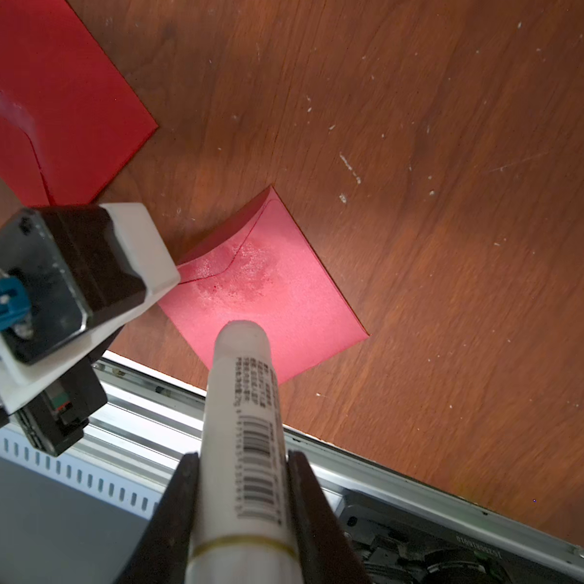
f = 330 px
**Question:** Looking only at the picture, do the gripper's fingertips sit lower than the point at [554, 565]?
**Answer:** No.

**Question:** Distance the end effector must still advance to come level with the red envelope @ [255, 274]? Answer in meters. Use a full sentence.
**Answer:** Measured along the approach axis, the fingertips are short of the red envelope @ [255, 274] by 0.127 meters.

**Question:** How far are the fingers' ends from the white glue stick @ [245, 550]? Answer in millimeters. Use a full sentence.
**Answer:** The Euclidean distance from the gripper fingertips to the white glue stick @ [245, 550] is 30 millimeters.

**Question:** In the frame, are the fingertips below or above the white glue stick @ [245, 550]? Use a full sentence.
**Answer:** In the frame, the fingertips are above the white glue stick @ [245, 550].

